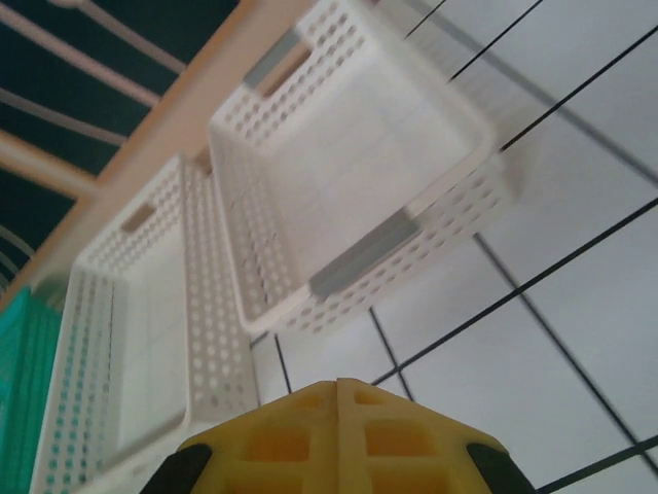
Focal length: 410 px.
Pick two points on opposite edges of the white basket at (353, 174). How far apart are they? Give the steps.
Actual size ≈ 20.9 cm
Opposite edges: (227, 235), (446, 82)
Apparent size = √((446 - 227)² + (235 - 82)²) = 267 px
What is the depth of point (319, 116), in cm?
46.7
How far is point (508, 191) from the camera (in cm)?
27.0
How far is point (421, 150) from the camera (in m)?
0.354
